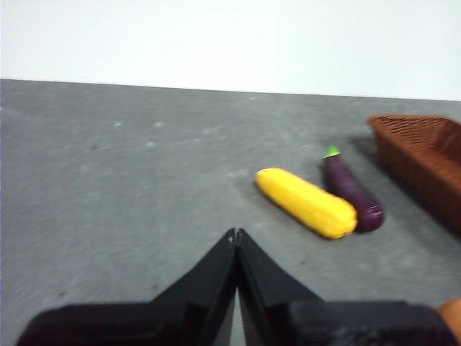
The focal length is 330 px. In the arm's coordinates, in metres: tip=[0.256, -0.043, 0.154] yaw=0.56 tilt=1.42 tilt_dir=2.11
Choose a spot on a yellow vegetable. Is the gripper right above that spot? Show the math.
Yellow vegetable: at (306, 202)
Spot straight below the gripper: below the image
Error right in the image ≈ 0.093 m
Error up in the image ≈ 0.200 m
Image right, in the arm's axes = (cos(yaw), sin(yaw)) = (cos(0.56), sin(0.56)) = (0.847, 0.531)
Image up, in the arm's axes = (-sin(yaw), cos(yaw)) = (-0.531, 0.847)
Move = error right × image right + error up × image up = 0.093 × (0.847, 0.531) + 0.200 × (-0.531, 0.847) = (-0.027, 0.219) m
New position = tip + move = (0.256, -0.043) + (-0.027, 0.219) = (0.229, 0.176) m
Distance to move = √((-0.027)² + 0.219²) = 0.221 m
Lined up (within 0.02 m)? 0.221 ≥ 0.02, so no
